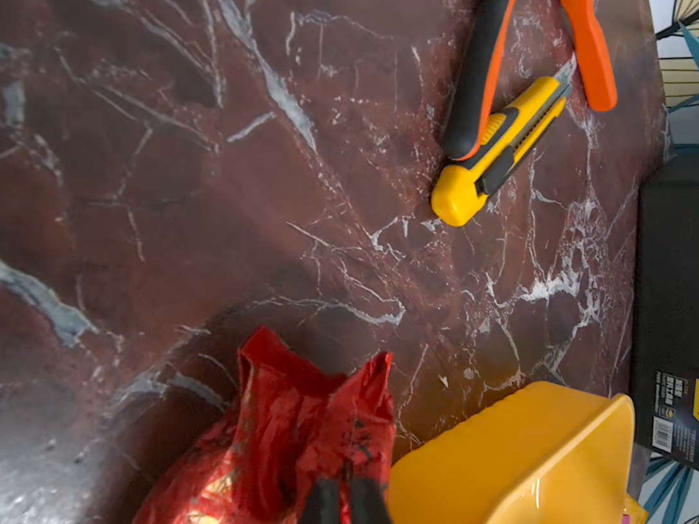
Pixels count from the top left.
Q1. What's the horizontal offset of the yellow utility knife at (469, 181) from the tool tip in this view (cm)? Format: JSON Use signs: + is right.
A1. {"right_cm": 6.6}

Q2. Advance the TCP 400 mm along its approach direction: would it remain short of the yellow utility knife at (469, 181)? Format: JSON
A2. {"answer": false}

